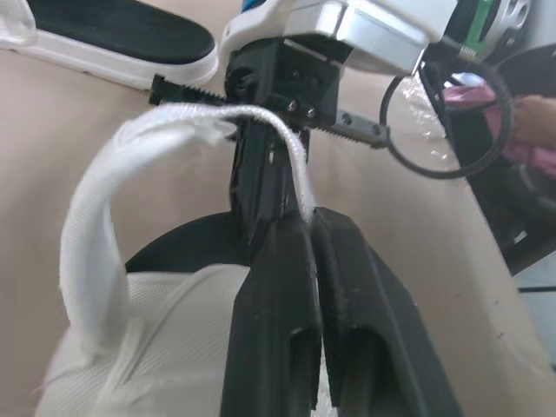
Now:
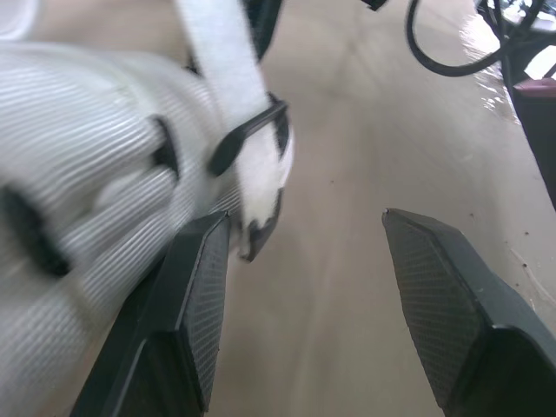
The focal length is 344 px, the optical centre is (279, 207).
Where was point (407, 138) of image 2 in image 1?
[395, 230]
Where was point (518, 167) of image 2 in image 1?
[477, 237]
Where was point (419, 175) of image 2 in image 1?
[413, 269]
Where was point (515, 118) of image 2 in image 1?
[465, 184]
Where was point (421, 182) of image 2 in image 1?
[417, 276]
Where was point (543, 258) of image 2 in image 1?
[511, 326]
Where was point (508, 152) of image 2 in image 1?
[468, 223]
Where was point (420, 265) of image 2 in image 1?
on the gripper
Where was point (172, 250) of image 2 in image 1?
on the gripper
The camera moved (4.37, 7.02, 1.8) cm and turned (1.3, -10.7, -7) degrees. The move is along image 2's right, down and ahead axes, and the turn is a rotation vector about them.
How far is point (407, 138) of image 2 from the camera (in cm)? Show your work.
Match in image 1: (395, 230)
Lens distortion: small
Corrected for the turn = (395, 230) rotated by (-1.3, 10.7, 7) degrees = (468, 260)
Shift in y = 260 − 138 = 122 px
Pixels from centre = 260 − 207 = 53 px
Depth = (focal length × move down − pixels from centre × move ahead) / shift = (344 × 7.02 − 53 × 1.8) / 122 = (2414.88 − 95.4) / 122 = 2319.48 / 122 = 19.0 cm
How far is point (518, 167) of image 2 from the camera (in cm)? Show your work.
Match in image 1: (477, 237)
Lens distortion: small
Corrected for the turn = (477, 237) rotated by (-1.3, 10.7, 7) degrees = (568, 281)
Shift in y = 281 − 167 = 114 px
Pixels from centre = 281 − 207 = 74 px
Depth = (focal length × move down − pixels from centre × move ahead) / shift = (344 × 7.02 − 74 × 1.8) / 114 = (2414.88 − 133.2) / 114 = 2281.68 / 114 = 20.0 cm
